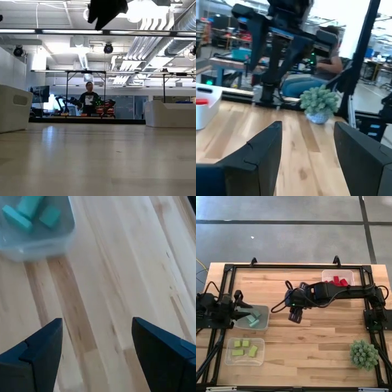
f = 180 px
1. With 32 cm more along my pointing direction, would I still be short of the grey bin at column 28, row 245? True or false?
false
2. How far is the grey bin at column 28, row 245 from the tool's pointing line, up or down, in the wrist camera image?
3.0 cm up
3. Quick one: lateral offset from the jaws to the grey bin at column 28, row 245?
9.6 cm left
